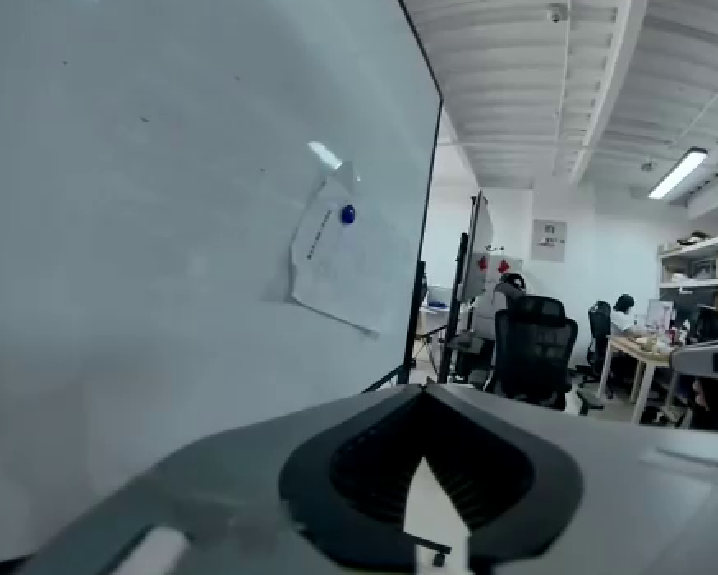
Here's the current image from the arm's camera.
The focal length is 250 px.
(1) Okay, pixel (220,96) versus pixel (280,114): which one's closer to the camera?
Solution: pixel (220,96)
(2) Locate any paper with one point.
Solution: (339,268)
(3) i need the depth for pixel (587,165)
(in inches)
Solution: 70.9
